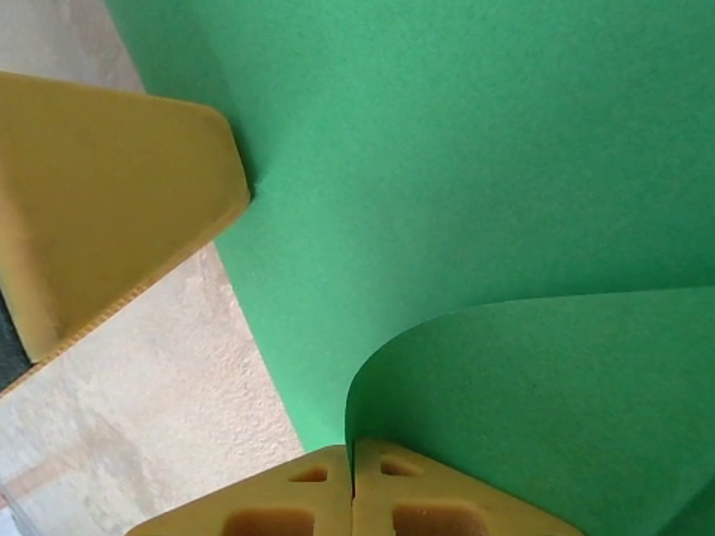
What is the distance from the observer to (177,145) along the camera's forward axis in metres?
0.082

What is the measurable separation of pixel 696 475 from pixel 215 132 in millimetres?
74

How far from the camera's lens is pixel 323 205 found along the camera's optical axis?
0.085 m

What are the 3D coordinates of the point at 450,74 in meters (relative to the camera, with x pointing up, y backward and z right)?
(0.021, -0.063, 0.010)

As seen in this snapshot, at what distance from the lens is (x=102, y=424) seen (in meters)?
0.219

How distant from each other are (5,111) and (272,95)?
0.111 feet

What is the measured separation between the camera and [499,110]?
0.198 feet

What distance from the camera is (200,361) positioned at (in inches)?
5.37

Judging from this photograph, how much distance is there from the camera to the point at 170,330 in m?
0.142

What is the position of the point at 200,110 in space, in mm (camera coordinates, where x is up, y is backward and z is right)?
(23, -86, -23)

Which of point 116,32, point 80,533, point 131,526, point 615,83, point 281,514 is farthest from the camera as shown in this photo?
point 80,533

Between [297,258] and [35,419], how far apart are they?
294 millimetres

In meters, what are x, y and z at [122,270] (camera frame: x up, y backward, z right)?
(0.000, -0.074, -0.030)

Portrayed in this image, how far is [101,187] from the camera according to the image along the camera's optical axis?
0.073 m

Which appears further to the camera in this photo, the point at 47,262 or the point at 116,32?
the point at 116,32

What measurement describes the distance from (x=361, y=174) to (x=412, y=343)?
2.3cm

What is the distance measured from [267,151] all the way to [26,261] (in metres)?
0.037

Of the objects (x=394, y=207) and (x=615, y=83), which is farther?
(x=394, y=207)

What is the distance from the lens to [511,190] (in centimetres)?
6.3

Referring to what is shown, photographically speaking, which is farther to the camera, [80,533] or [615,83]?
[80,533]

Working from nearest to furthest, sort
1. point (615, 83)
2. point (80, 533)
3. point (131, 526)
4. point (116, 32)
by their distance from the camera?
point (615, 83), point (116, 32), point (131, 526), point (80, 533)

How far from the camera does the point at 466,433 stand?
7.6 centimetres
